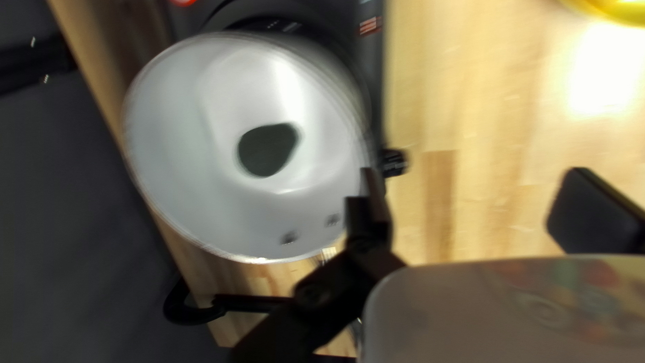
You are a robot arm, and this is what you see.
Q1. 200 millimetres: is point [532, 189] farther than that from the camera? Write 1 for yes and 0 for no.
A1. 1

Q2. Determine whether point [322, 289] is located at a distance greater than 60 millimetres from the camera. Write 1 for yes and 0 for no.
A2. 1

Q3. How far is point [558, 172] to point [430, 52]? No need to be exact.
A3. Roughly 195 millimetres.

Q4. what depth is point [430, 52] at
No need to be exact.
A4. Roughly 347 millimetres.

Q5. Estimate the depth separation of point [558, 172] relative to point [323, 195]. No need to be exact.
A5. Roughly 51 millimetres.

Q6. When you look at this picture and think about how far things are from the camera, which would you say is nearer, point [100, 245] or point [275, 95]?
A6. Point [275, 95].

